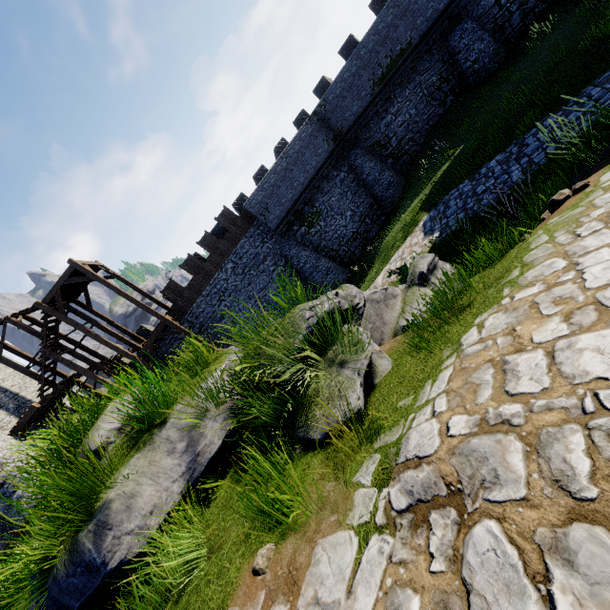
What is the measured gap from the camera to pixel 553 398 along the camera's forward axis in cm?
163

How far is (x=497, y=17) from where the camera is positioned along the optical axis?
54.4ft

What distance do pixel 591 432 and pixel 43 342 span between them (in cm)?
2340

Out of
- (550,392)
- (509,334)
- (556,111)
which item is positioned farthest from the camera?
(556,111)

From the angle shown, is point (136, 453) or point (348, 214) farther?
point (348, 214)

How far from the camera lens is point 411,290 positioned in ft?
18.1

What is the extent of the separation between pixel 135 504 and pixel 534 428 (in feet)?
12.2

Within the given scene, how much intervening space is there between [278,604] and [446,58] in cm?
2460

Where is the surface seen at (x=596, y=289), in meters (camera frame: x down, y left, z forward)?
(-0.11, -2.02, 2.12)

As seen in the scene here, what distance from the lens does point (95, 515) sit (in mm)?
3129

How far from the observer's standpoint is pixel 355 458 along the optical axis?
2.70m

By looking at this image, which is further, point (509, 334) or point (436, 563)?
point (509, 334)

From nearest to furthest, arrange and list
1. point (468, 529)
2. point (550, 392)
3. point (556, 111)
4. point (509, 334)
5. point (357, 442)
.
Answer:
1. point (468, 529)
2. point (550, 392)
3. point (509, 334)
4. point (357, 442)
5. point (556, 111)

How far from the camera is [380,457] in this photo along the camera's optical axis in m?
2.42

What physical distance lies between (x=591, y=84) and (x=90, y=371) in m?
25.9

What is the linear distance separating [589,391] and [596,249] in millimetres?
1653

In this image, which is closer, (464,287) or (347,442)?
(347,442)

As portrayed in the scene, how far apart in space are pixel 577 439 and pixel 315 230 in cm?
2184

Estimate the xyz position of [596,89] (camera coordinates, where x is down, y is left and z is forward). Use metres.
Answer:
(-6.07, -8.18, 8.57)

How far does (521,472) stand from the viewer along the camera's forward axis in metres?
1.42

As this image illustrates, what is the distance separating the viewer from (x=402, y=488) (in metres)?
1.89

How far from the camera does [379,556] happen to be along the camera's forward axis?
1.80 metres

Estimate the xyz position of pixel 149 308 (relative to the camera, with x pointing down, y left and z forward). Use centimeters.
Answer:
(20, 957, 1873)
